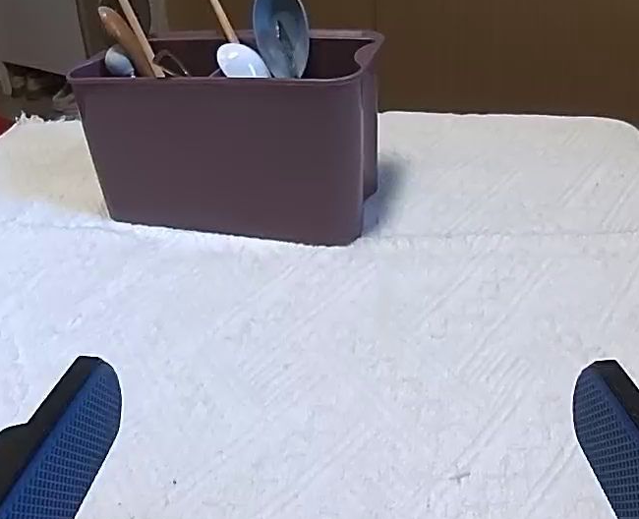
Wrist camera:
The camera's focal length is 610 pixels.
### Which is closer to the camera if you compare point (528, 5) and point (413, 127)? Reply in plain English.
Between point (528, 5) and point (413, 127), the one closer to the camera is point (413, 127).

### Can you tell if point (465, 397) is more than 58 cm away from the camera?
no

### Depth to point (589, 245), please. Reply in plain English.
In camera coordinates, point (589, 245) has a depth of 33.9 cm.

### what is distance of point (301, 159) to the camera
Reply in plain English.
Along the camera's viewing axis, point (301, 159) is 33.4 cm out.

